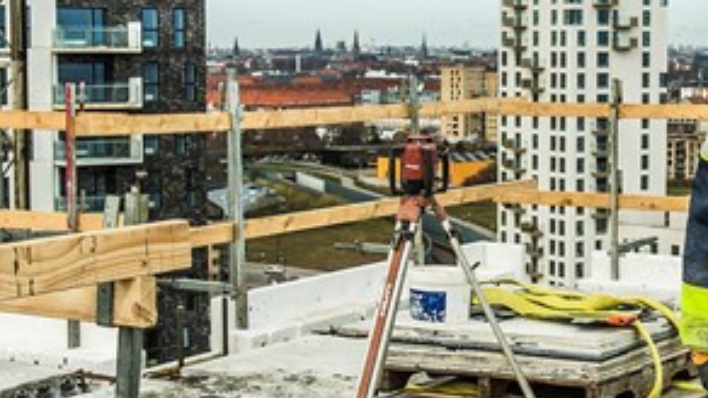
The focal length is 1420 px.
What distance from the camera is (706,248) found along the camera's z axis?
3178 mm

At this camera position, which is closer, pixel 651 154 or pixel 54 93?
pixel 54 93

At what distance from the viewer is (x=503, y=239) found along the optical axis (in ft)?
34.8

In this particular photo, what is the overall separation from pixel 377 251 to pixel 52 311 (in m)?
3.95

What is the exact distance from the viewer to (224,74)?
7196 millimetres

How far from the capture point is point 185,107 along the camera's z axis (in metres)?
46.8

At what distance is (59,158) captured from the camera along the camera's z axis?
40221 millimetres

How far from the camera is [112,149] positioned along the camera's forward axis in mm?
40160

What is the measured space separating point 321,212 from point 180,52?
38.1m

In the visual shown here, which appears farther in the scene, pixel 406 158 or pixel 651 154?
pixel 651 154

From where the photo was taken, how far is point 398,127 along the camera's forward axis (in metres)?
8.76

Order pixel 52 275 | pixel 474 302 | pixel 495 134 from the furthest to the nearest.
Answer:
pixel 495 134
pixel 474 302
pixel 52 275

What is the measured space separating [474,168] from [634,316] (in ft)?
5.52

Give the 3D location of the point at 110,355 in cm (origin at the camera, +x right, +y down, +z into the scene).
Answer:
(-116, 75, 693)

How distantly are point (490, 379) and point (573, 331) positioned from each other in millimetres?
429

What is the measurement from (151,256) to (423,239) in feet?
16.1

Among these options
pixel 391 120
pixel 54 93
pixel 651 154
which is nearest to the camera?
pixel 391 120

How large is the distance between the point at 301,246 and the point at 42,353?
2554 inches

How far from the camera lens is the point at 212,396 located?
6190mm

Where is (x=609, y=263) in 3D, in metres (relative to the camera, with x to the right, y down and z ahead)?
(1.62, 0.41, 8.88)

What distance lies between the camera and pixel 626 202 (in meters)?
8.68

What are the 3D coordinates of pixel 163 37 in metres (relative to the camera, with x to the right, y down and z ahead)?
(-5.81, -4.94, 43.85)

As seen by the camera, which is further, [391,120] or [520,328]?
[391,120]
